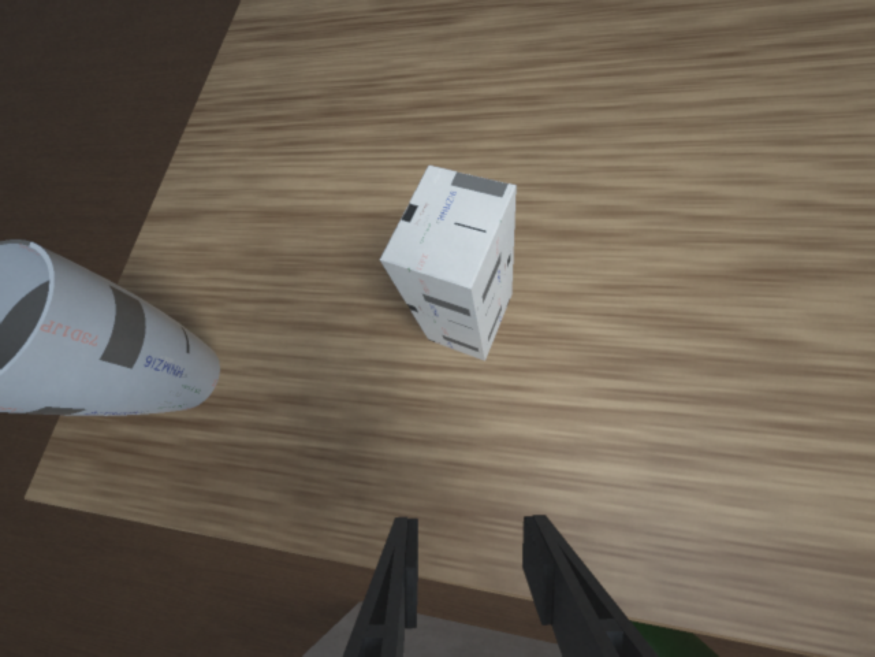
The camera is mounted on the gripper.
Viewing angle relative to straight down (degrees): 22
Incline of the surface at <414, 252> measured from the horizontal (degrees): 0
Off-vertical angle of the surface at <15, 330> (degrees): 4
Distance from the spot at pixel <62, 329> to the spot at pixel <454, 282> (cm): 18.8
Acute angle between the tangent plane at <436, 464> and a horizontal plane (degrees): 0
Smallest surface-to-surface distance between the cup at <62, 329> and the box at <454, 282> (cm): 15.5
